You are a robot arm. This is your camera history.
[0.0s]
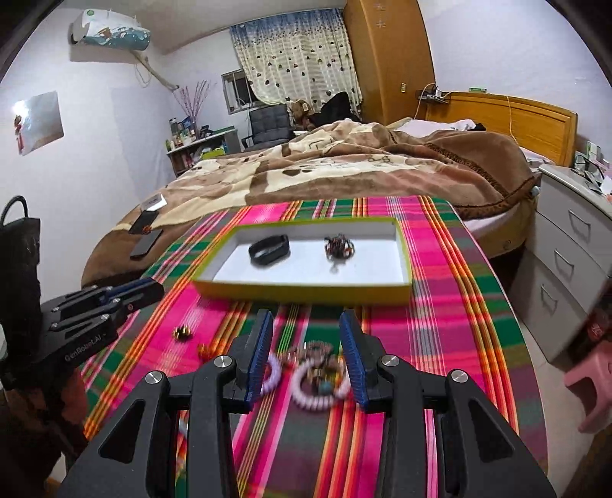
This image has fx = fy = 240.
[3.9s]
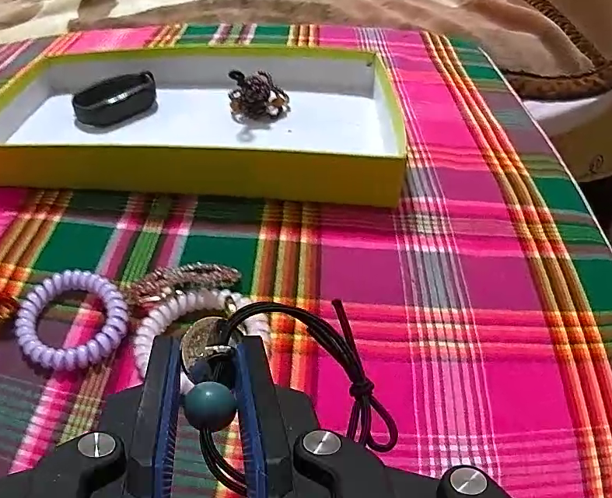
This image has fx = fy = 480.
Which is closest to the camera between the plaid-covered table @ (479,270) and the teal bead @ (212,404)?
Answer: the teal bead
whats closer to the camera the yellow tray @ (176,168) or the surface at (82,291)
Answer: the surface at (82,291)
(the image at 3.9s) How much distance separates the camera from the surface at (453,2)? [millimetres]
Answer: 816 millimeters
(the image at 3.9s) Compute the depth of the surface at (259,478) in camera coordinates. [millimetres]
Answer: 76 millimeters
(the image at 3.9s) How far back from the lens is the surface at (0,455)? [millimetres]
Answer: 142 millimeters
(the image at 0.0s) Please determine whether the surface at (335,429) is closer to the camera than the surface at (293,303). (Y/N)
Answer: Y
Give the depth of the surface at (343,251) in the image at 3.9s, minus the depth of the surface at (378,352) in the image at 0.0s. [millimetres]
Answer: 152 millimeters
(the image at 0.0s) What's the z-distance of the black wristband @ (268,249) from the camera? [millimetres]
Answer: 371 millimeters
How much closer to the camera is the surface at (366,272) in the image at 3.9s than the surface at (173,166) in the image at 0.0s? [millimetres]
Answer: 2014 millimeters
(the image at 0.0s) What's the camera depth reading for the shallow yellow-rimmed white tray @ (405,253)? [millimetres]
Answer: 274 millimeters
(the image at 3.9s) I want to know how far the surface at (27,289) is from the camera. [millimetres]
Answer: 205 millimeters
